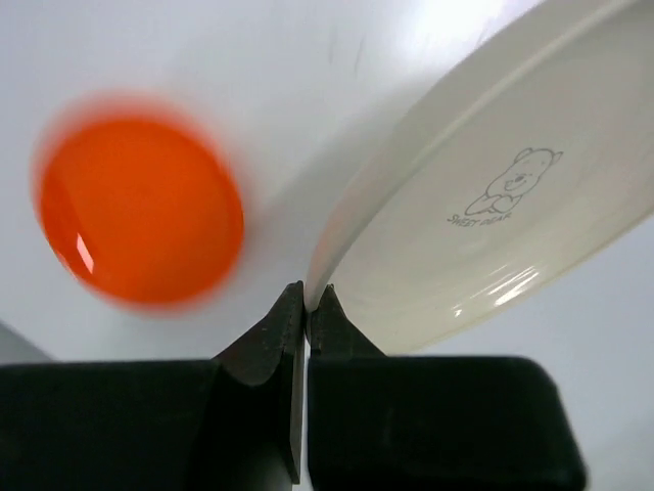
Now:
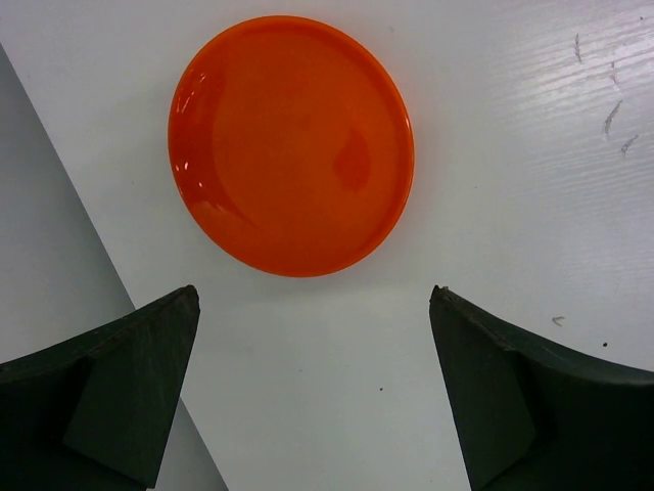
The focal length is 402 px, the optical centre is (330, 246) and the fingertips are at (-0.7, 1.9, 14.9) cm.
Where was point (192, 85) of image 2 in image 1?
[46, 204]
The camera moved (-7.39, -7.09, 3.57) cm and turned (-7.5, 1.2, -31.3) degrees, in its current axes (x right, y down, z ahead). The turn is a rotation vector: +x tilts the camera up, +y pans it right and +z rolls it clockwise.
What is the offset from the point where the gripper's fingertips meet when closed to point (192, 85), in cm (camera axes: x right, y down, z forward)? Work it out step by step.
In image 1: (46, 204)
Lens distortion: small
With the camera's turn undone = (46, 204) rotated by (7.5, -1.2, 31.3) degrees = (102, -3)
Parallax in x = 102 - 192 = -90 px
Pixels from centre = 102 - 330 = -228 px
Depth = (focal length * move right - pixels from centre * move ahead) / parallax = (402 * (-7.39) - (-228) * 3.57) / (-90) = (-2970.78 - (-813.96)) / (-90) = -2156.82 / (-90) = 24.0 cm
Right of the camera = (x - centre x) * depth / focal length = (192 - 330) * 24.0 / 402 = -8.2 cm
Down from the camera = (y - centre y) * depth / focal length = (85 - 246) * 24.0 / 402 = -9.6 cm
Offset = (right, down, depth) - fingertips = (-8.2, -9.6, 24.0) - (-0.7, 1.9, 14.9) = (-7.5, -11.5, 9.1) cm
Between the fingers? no
